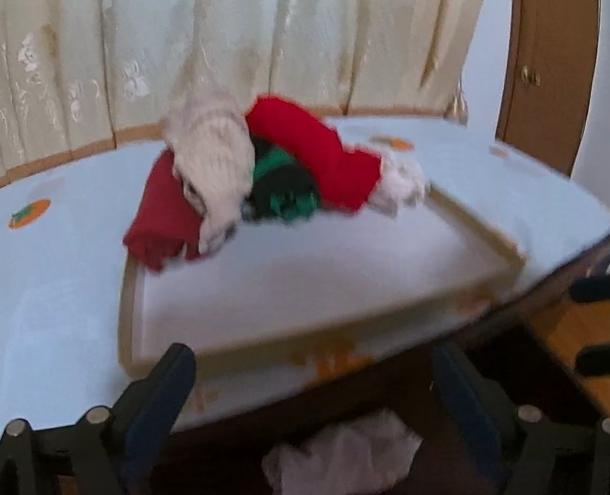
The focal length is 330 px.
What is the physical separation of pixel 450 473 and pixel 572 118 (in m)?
1.654

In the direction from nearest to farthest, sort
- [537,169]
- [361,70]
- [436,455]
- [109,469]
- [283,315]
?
[109,469] → [283,315] → [436,455] → [537,169] → [361,70]

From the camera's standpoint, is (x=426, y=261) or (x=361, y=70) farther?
(x=361, y=70)

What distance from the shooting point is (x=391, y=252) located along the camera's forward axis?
28.3 centimetres

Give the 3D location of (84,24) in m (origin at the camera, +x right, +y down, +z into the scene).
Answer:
(-0.385, -0.391, 0.368)

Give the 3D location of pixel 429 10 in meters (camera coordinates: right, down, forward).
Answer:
(0.285, -0.557, 0.572)

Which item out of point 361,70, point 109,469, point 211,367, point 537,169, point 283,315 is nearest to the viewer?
point 109,469

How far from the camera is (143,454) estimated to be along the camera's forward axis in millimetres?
63

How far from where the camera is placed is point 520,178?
0.464 metres

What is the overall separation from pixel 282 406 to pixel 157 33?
60.6 centimetres

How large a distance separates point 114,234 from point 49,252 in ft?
0.274

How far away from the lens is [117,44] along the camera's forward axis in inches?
16.62

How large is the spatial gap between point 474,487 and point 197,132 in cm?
42.1

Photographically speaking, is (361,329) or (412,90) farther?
(412,90)

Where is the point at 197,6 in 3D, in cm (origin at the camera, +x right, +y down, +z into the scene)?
(-19.6, -43.5, 44.4)

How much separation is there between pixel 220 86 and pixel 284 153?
0.378 m

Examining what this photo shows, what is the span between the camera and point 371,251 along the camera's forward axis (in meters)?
0.282

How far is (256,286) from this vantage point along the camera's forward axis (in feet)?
0.798

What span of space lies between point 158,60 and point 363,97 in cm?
45.1

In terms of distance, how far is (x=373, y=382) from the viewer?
18.5 cm

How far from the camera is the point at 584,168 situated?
1296 millimetres

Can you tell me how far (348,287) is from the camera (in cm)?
24.4

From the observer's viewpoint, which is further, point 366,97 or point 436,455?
point 366,97
